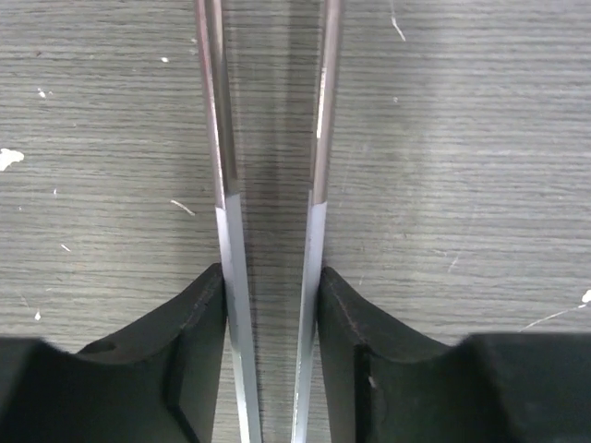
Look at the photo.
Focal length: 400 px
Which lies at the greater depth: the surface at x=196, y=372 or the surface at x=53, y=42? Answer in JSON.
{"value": "surface at x=53, y=42"}
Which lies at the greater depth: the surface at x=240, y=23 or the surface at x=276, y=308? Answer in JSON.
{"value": "surface at x=276, y=308"}
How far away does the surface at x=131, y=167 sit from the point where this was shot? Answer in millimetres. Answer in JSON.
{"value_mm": 141}
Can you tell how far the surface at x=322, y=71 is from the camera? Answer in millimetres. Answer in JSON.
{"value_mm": 134}
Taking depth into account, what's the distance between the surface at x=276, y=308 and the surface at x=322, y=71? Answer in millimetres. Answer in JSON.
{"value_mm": 89}
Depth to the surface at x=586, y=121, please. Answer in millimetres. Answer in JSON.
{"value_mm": 141}
